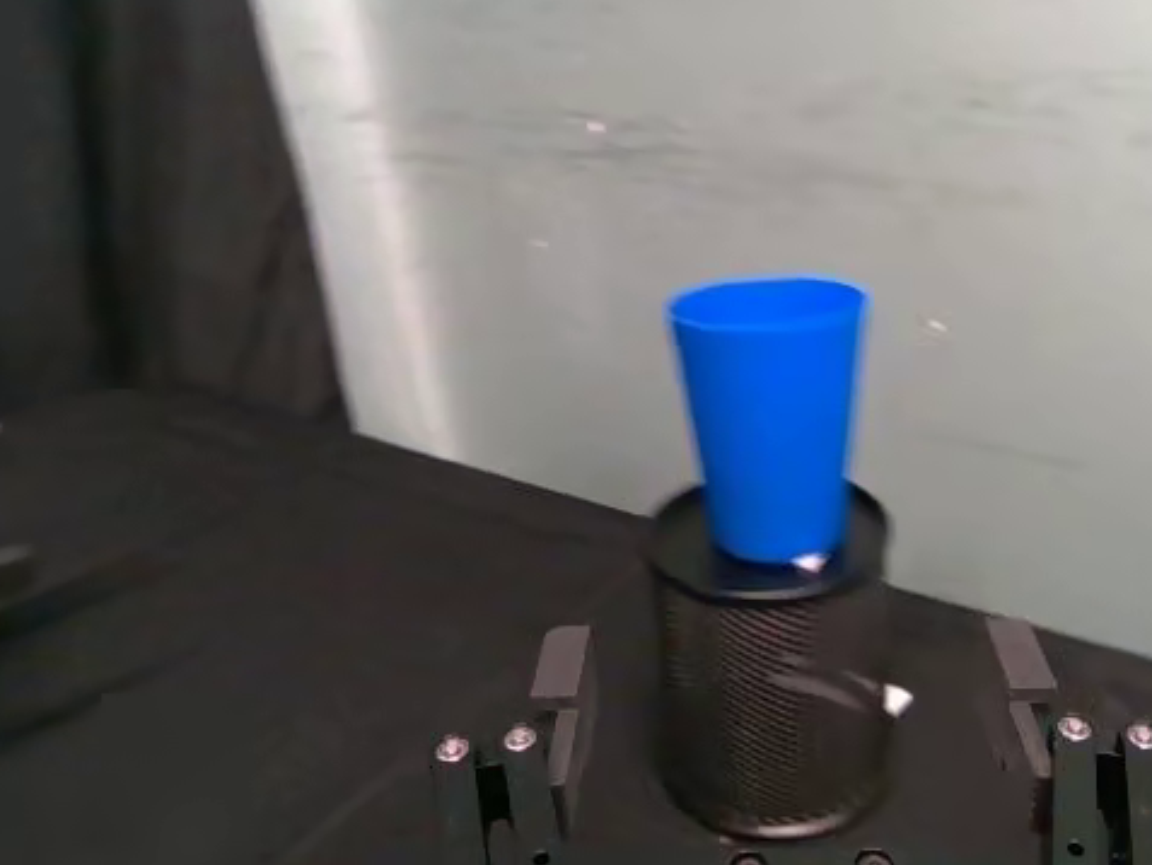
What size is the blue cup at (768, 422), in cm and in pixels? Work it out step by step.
Real size ≈ 9.6 cm
Opposite edges: (768, 279), (768, 561)
Size in the image = 561 − 279 = 282 px
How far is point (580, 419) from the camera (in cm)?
97.1
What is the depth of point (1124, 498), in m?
0.659
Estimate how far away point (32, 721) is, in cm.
40.1
